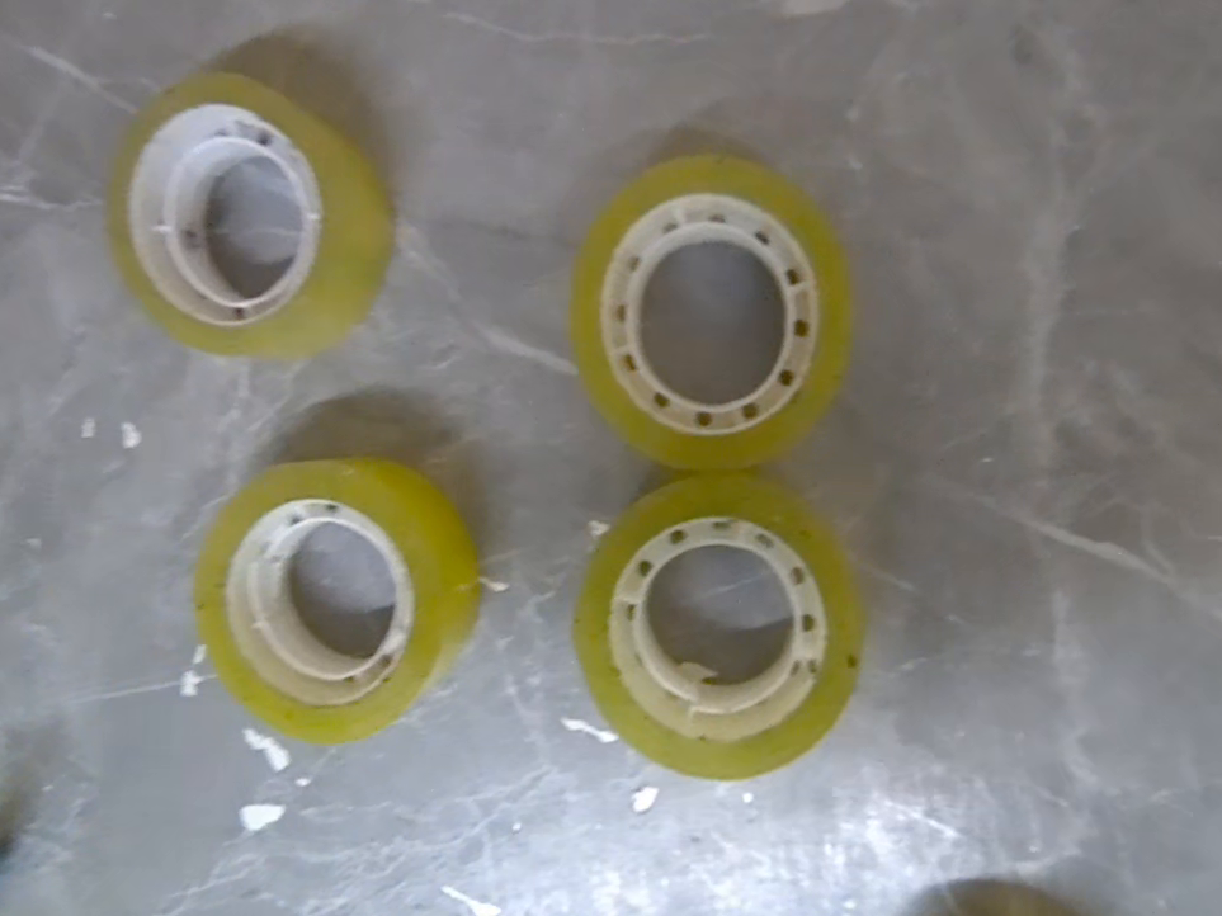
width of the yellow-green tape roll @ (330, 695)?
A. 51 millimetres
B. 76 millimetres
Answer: A
